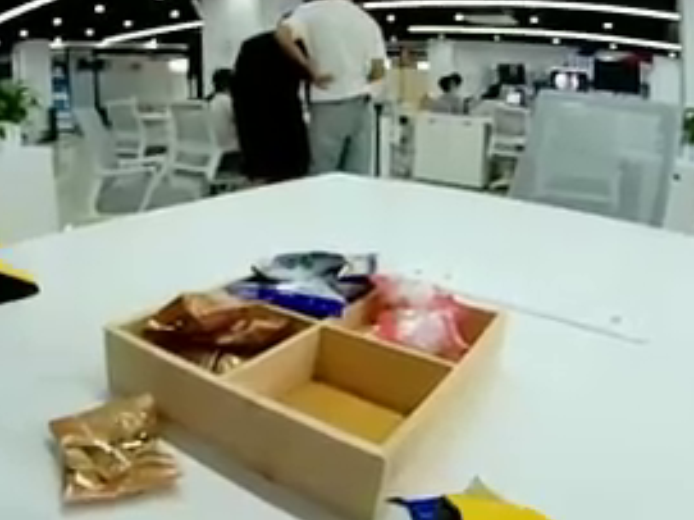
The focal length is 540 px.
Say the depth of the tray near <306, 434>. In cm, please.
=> Approx. 25.0 centimetres
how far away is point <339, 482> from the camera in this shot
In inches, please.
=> Approx. 9.7 inches
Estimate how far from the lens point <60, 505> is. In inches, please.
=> Approx. 8.8 inches
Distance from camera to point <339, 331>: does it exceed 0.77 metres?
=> No
